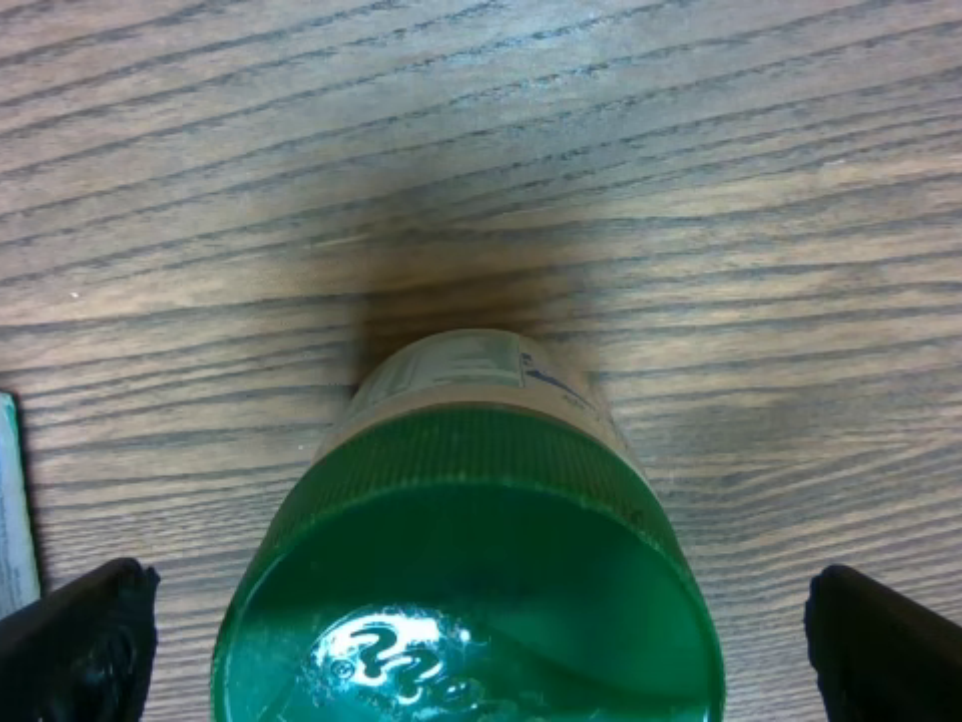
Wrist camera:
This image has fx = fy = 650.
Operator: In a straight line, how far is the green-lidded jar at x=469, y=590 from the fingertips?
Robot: Close to 2.3 centimeters.
